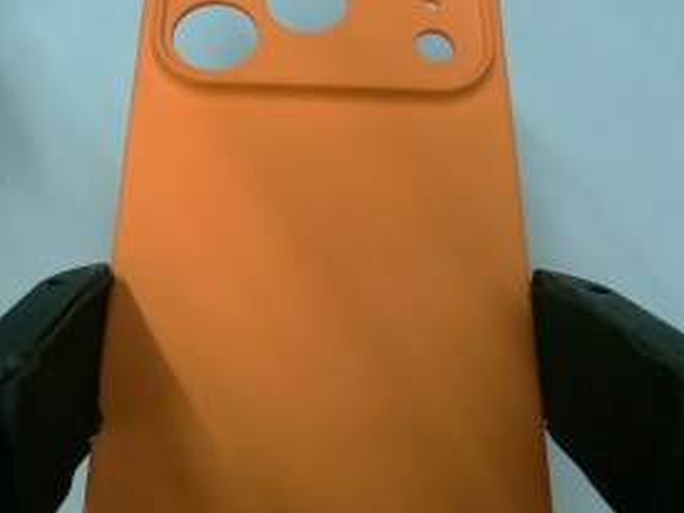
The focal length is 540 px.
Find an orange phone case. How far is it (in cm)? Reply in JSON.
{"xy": [324, 402], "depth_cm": 7.9}
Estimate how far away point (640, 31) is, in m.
0.182
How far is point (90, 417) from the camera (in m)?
0.078
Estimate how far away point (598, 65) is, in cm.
17.8
